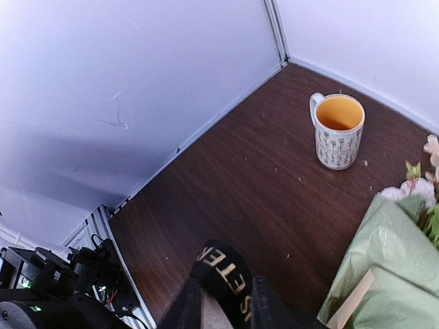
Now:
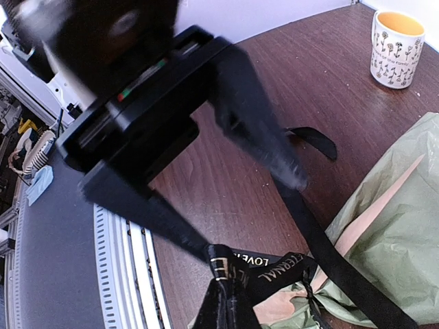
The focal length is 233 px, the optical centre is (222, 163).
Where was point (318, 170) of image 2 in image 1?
[293, 274]
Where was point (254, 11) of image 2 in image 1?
[192, 110]
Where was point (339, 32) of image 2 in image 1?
[278, 112]
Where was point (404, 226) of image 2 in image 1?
[370, 309]
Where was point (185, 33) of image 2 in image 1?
moved
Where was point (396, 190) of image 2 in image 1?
[354, 307]
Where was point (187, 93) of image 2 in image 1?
moved
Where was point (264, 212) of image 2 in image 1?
hidden
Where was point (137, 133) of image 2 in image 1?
moved
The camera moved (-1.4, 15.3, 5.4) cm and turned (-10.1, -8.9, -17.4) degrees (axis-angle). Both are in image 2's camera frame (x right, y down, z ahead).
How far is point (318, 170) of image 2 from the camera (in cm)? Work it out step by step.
Match in image 1: (293, 274)
Lens distortion: too large to triangulate
Depth ≈ 31.1 cm
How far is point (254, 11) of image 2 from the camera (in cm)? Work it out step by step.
Match in image 1: (192, 110)
Lens distortion: too large to triangulate
Depth ≈ 52.7 cm
